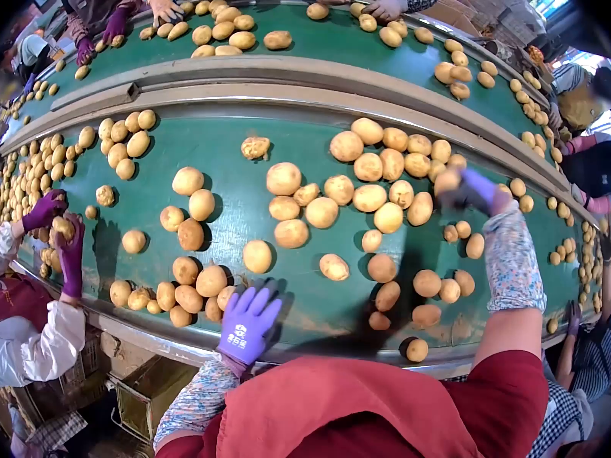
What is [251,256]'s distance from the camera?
1.308 ft

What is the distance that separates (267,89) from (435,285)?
0.524 metres

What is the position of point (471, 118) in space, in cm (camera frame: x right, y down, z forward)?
(40.7, -27.5, 41.9)

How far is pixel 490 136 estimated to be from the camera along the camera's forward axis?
433 millimetres

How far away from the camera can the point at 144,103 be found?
41.3 centimetres

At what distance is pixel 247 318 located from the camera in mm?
348

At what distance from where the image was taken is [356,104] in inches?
17.17

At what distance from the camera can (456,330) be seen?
44.4cm

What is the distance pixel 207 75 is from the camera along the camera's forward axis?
1.337 ft

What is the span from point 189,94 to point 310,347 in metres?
0.607

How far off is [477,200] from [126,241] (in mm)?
680

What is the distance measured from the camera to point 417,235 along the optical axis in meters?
0.463

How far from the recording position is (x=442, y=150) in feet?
1.444

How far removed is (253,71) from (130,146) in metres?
0.323

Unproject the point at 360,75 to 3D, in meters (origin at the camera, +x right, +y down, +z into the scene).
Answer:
(0.109, -0.307, 0.385)

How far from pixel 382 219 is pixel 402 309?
0.192 m

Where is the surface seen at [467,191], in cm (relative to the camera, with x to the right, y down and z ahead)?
(27.3, -6.7, 32.3)

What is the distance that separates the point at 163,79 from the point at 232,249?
432 mm
